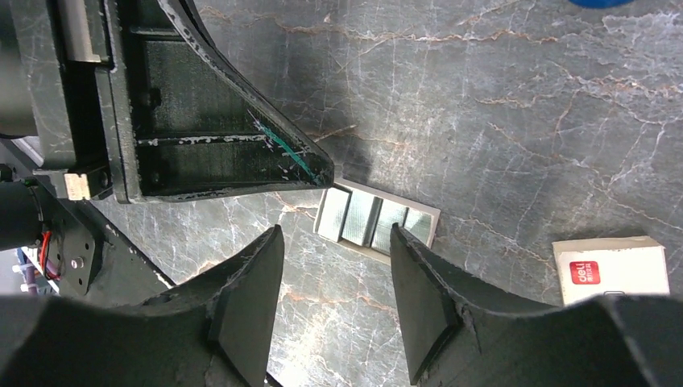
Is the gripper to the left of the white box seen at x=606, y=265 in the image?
yep
